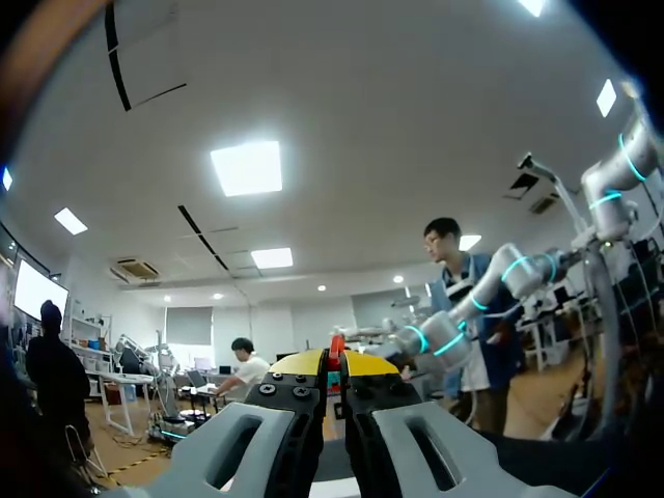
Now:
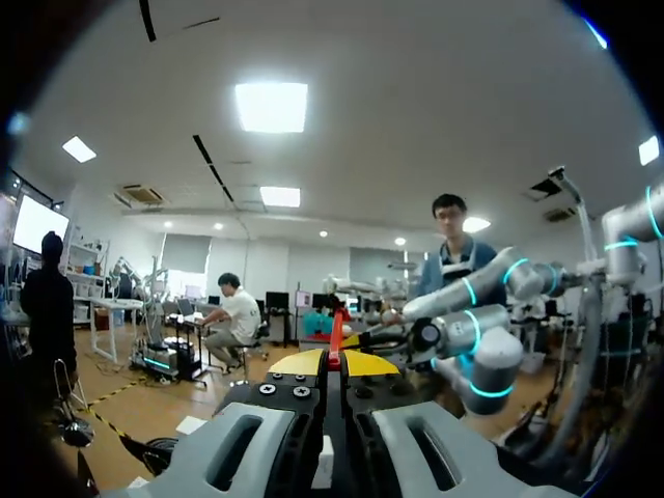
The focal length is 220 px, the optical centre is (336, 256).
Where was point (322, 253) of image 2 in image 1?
[324, 308]
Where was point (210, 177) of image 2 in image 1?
[201, 247]
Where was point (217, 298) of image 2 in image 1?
[228, 367]
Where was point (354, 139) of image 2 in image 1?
[332, 188]
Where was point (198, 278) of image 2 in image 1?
[205, 350]
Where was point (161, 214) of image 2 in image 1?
[159, 288]
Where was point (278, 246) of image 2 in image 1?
[280, 307]
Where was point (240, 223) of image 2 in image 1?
[238, 290]
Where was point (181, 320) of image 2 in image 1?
[194, 391]
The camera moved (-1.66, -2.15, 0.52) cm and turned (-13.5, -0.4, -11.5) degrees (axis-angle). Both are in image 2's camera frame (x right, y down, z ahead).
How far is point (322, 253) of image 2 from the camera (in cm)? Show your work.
Same point in image 1: (324, 308)
Lens distortion: small
With the camera's turn undone = (324, 308) rotated by (13.5, 0.4, 11.5) degrees = (321, 252)
Disparity in x = 321 - 322 = -1 px, too small to triangulate
Depth ≈ 510.5 cm
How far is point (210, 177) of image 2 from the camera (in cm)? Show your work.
Same point in image 1: (201, 247)
Lens distortion: too large to triangulate
Depth ≈ 253.5 cm
